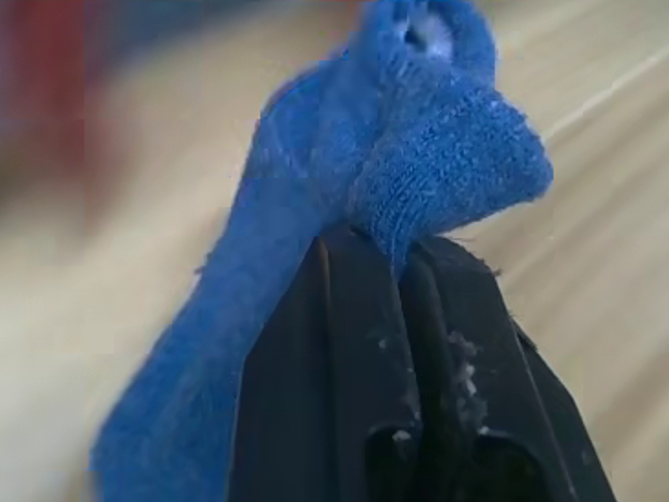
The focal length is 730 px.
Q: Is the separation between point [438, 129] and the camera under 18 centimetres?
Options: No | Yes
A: Yes
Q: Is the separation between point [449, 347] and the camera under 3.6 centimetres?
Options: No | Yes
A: No
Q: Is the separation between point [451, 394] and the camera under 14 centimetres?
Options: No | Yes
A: Yes
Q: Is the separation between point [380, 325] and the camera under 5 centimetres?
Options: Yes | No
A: No
